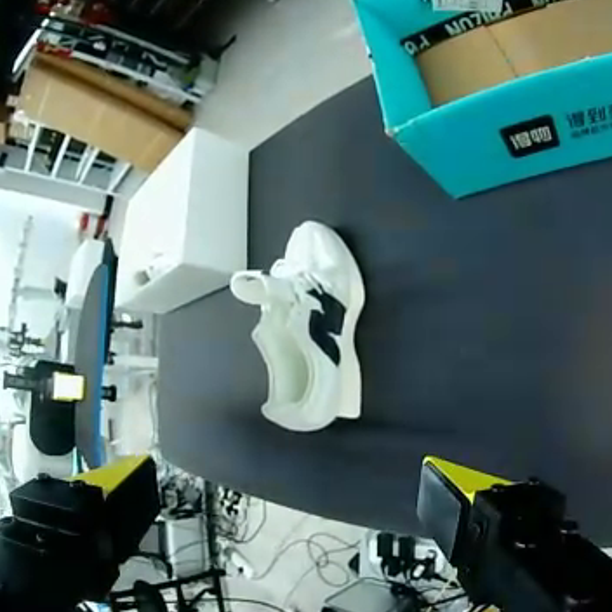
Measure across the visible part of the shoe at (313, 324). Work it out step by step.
Real size: about 14.4 cm
Endpoints: (254, 340), (360, 313)
Apparent size = sqrt((360 - 254)^2 + (340 - 313)^2) = 109 px
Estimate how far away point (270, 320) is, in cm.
46.9
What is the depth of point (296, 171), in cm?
62.1
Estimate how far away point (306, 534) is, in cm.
147.6
